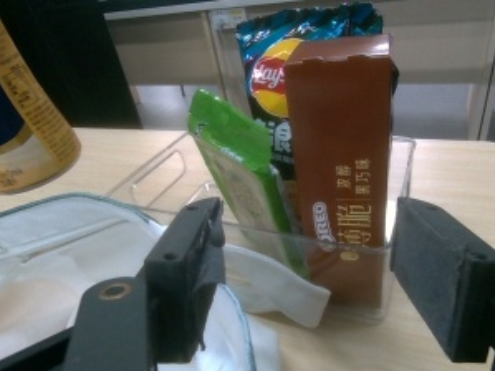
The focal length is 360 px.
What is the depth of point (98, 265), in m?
0.284
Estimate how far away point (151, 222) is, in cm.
17.3
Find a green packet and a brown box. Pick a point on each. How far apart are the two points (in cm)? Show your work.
Green packet: at (232, 139), depth ≈ 24.2 cm
Brown box: at (340, 70), depth ≈ 17.2 cm
Gap across the image ≈ 6.3 cm
Depth gap = 24.2 - 17.2 = 7.0 cm
Straight-line distance = sqrt(gap across the image^2 + depth gap^2) = sqrt(6.3^2 + 7.0^2) = 9.4 cm
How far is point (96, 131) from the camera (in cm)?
69.1
